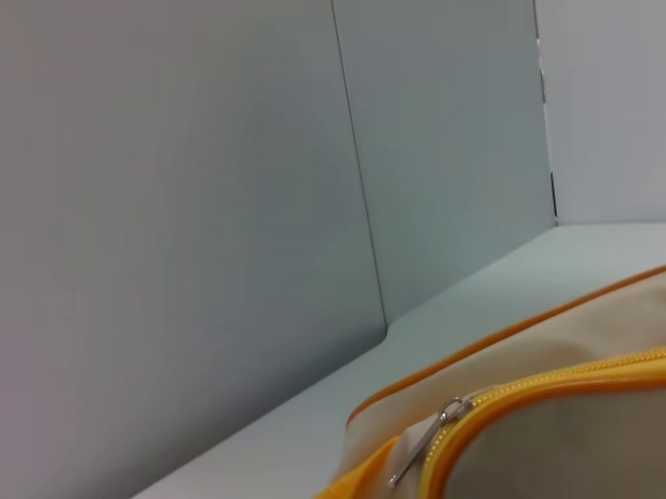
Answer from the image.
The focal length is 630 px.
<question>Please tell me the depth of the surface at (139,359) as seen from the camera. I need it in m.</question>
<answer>about 0.416 meters</answer>
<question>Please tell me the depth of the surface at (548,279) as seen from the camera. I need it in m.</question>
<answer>about 0.661 meters</answer>
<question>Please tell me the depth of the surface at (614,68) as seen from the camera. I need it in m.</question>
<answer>about 0.787 meters</answer>
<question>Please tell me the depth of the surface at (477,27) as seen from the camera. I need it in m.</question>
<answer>about 0.721 meters</answer>
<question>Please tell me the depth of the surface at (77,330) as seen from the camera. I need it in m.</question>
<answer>about 0.386 meters</answer>
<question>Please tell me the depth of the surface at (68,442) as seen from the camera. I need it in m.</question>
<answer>about 0.385 meters</answer>
